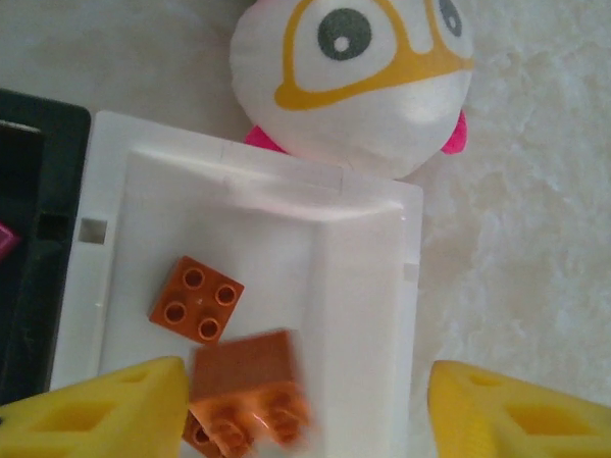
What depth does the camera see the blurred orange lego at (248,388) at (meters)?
It's roughly 0.111 meters from the lens.
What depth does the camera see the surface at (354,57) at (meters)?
I'd estimate 0.159 meters.
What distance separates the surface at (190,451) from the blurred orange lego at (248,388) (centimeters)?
Just about 10.6 centimeters.
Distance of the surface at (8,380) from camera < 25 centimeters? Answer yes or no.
Yes
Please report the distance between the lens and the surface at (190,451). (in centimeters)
Roughly 18.8 centimeters from the viewpoint.
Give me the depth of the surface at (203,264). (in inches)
It's roughly 7.1 inches from the lens.
